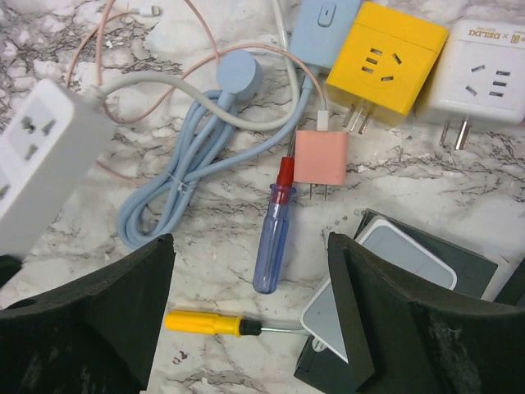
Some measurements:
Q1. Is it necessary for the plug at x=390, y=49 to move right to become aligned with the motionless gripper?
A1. no

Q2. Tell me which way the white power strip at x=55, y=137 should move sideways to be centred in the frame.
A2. right

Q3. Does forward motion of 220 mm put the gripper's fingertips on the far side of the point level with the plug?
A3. yes

